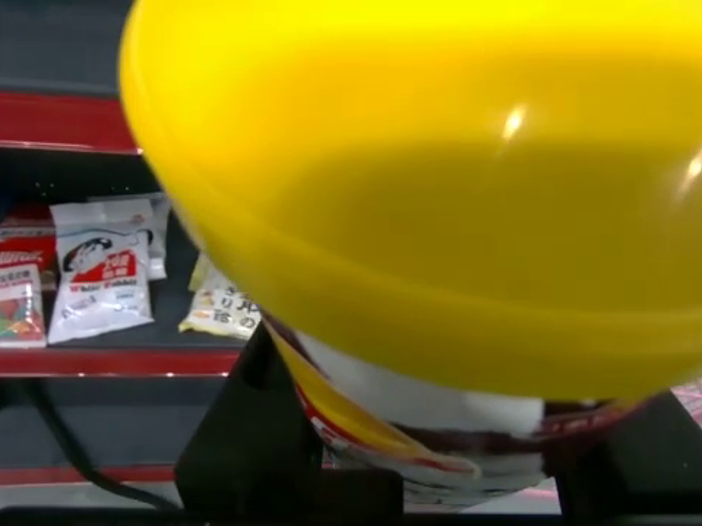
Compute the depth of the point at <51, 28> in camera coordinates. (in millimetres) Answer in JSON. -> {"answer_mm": 446}
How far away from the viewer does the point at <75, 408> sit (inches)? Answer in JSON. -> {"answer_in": 40.9}
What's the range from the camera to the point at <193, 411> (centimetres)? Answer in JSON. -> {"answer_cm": 104.3}
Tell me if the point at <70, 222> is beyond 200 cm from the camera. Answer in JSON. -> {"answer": false}
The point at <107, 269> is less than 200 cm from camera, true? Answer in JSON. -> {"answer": true}
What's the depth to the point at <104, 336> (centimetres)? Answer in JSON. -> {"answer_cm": 71.2}
